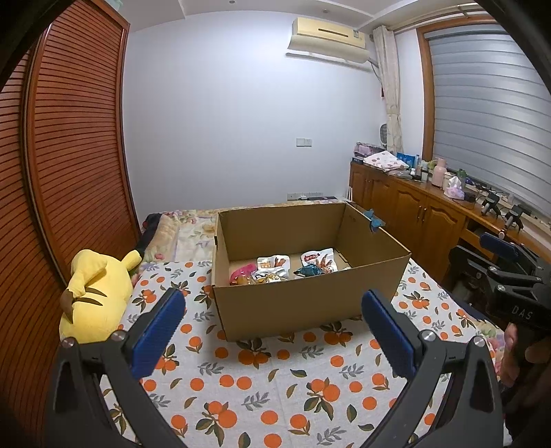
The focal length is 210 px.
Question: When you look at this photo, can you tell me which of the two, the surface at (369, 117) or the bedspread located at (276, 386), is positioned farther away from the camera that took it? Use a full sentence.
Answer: Of the surface at (369, 117) and the bedspread located at (276, 386), the more remote from the camera is the surface at (369, 117).

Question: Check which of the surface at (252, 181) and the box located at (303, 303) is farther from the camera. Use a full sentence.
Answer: Of the pair the surface at (252, 181) and the box located at (303, 303), the one farther out is the surface at (252, 181).

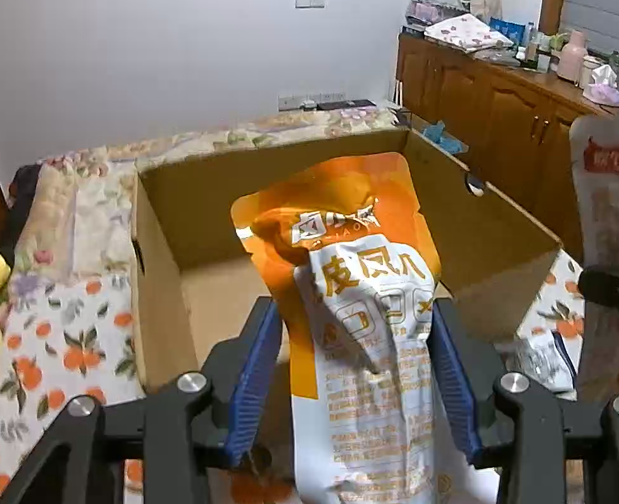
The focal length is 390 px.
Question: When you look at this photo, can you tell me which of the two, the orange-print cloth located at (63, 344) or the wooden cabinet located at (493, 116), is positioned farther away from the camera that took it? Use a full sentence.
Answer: Of the orange-print cloth located at (63, 344) and the wooden cabinet located at (493, 116), the more remote from the camera is the wooden cabinet.

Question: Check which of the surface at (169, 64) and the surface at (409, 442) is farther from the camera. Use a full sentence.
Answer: Of the pair the surface at (169, 64) and the surface at (409, 442), the one farther out is the surface at (169, 64).

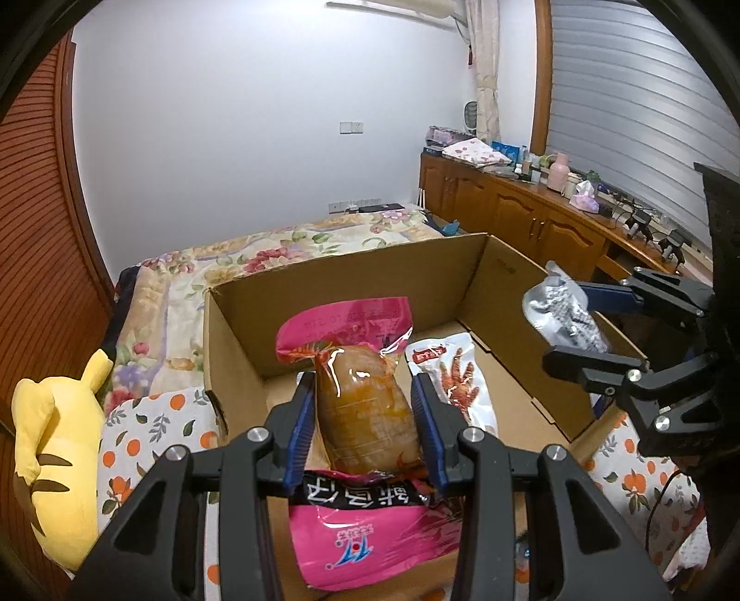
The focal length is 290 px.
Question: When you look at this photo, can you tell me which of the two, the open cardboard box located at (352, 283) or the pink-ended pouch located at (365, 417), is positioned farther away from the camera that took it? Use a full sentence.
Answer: Of the open cardboard box located at (352, 283) and the pink-ended pouch located at (365, 417), the more remote from the camera is the open cardboard box.

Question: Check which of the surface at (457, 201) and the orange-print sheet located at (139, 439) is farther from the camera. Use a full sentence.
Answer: Of the pair the surface at (457, 201) and the orange-print sheet located at (139, 439), the one farther out is the surface at (457, 201).

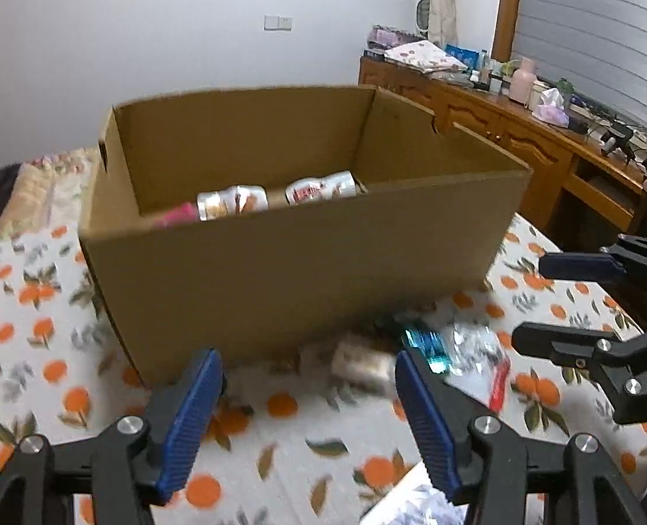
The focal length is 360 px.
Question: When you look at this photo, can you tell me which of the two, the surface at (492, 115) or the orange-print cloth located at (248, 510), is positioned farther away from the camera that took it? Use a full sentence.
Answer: Of the surface at (492, 115) and the orange-print cloth located at (248, 510), the more remote from the camera is the surface at (492, 115).

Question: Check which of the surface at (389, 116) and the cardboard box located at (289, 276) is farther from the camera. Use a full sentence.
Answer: Of the pair the surface at (389, 116) and the cardboard box located at (289, 276), the one farther out is the surface at (389, 116).

